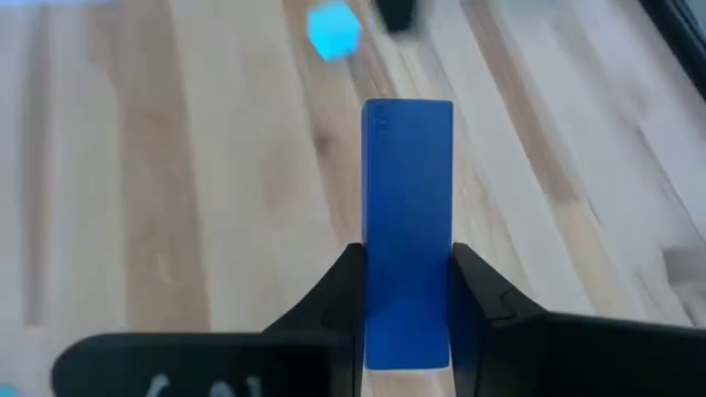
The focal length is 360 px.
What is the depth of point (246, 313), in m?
0.228
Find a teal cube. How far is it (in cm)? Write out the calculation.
Pixel: (334, 28)
Opposite edges: (310, 40), (357, 20)
Apparent size = √((357 − 310)² + (40 − 20)²) = 51 px
True size ≈ 4.3 cm
Depth = focal length × true size / apparent size = 360 × 4.3 / 51 = 30.4 cm
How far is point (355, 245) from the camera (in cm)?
10.6
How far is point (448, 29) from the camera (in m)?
0.349
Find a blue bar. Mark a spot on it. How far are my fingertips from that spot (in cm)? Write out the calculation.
Where the fingertips would meet: pixel (392, 261), depth ≈ 10.9 cm
Blue bar: pixel (408, 125), depth ≈ 9.7 cm
Ahead = object depth − fingertip depth = 9.7 − 10.9 = -1.2 cm
Right of the fingertips ≈ 0.3 cm
Down from the fingertips ≈ -3.9 cm
Straight-line distance = √(ahead² + right² + down²) = √((-1.2)² + 0.3² + (-3.9)²) = 4.1 cm
